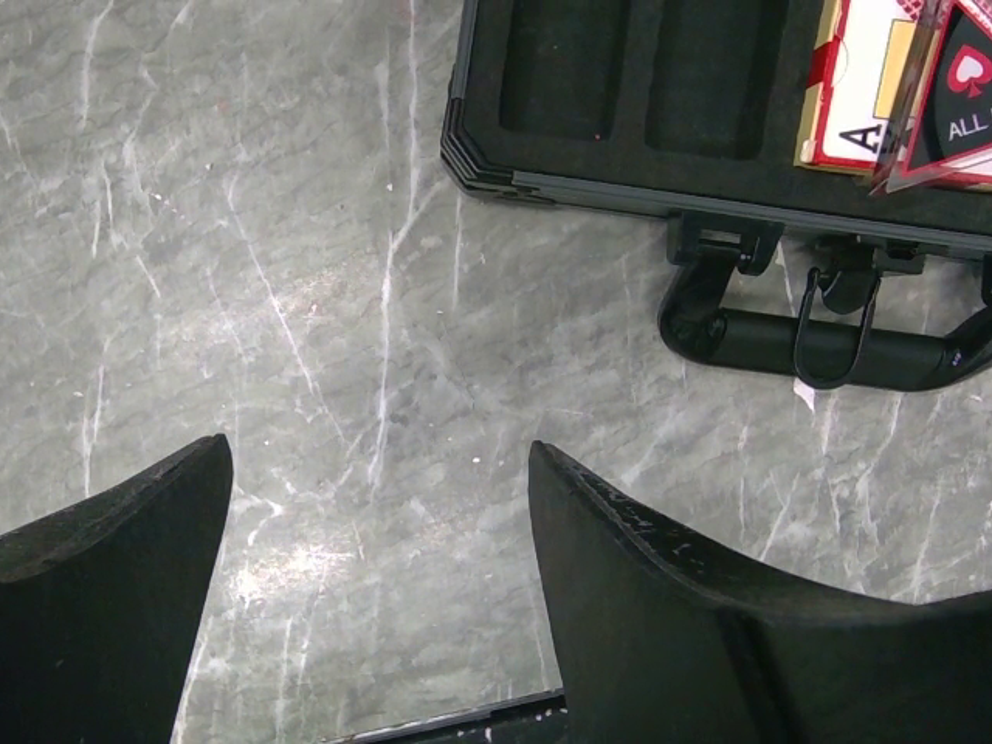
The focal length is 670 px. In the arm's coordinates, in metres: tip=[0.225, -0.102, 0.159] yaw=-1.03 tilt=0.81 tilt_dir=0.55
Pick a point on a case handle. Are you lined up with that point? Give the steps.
Case handle: pixel (833, 335)
Where the gripper would land if lowered vertically: (394, 389)
Error right in the picture ≈ 0.177 m
Error up in the picture ≈ 0.027 m
Picture right, in the arm's axes = (cos(yaw), sin(yaw)) = (cos(-1.03), sin(-1.03)) = (0.515, -0.857)
Picture up, in the arm's axes = (-sin(yaw), cos(yaw)) = (0.857, 0.515)
Move = error right × picture right + error up × picture up = 0.177 × (0.515, -0.857) + 0.027 × (0.857, 0.515) = (0.114, -0.138) m
Goal = tip + move = (0.225, -0.102) + (0.114, -0.138) = (0.339, -0.240) m
Distance to move = √(0.114² + (-0.138)²) = 0.179 m
Lined up (within 0.02 m)? 0.179 ≥ 0.02, so no
